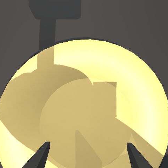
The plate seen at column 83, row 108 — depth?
7.5 inches
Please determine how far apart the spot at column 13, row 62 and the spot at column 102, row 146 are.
5.9 inches
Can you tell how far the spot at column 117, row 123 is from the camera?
7.7 inches
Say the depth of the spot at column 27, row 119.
7.1 inches
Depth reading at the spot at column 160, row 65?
7.9 inches
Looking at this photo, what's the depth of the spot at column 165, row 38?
7.9 inches
